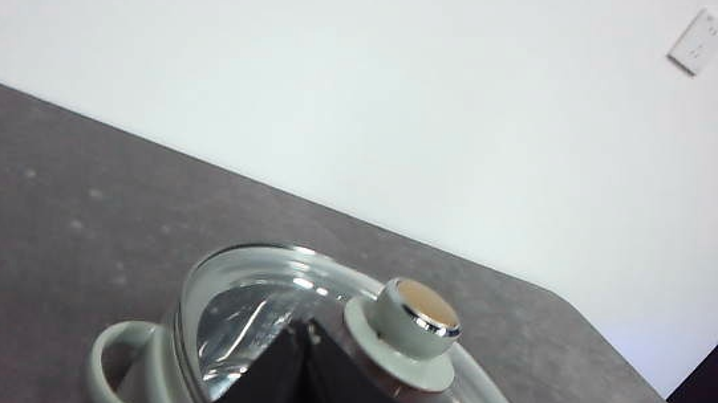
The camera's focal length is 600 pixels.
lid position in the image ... 267,324
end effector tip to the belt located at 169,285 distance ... Not found.
